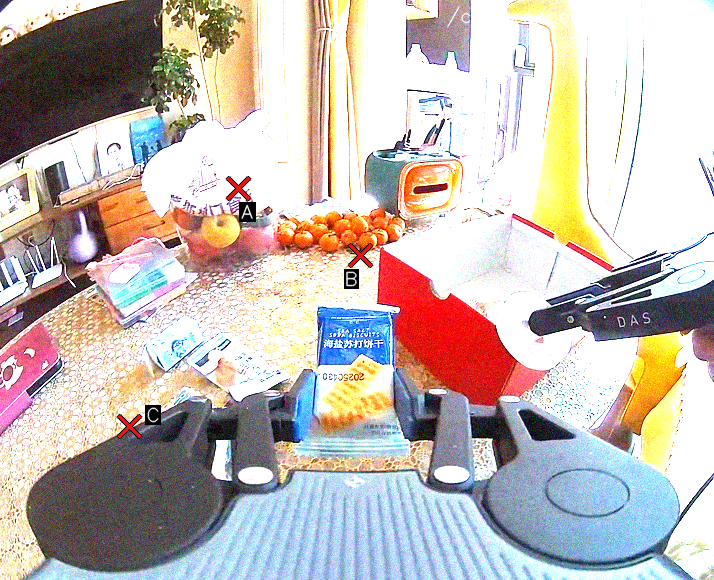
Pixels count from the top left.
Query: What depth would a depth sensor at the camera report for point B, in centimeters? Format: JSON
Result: {"value_cm": 60.2}
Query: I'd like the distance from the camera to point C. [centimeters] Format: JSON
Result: {"value_cm": 29.1}
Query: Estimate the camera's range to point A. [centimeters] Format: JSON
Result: {"value_cm": 48.3}
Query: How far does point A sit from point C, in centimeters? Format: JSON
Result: {"value_cm": 37.5}
